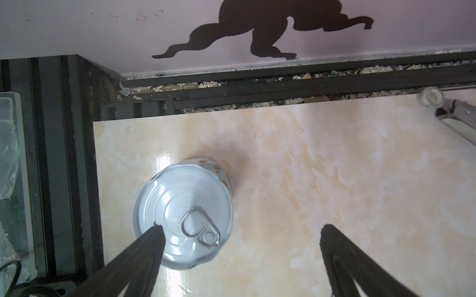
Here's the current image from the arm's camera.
**Ignoring left-right and up-down, how far ahead of the fingers along the gripper's pointing direction is the can? Report lengths in cm. Leave out the unit.**
3.4

**By how much, and which way, is the can off to the side of the gripper? Report lengths in cm. Leave out the unit. Use signs: + is left.**
4.2

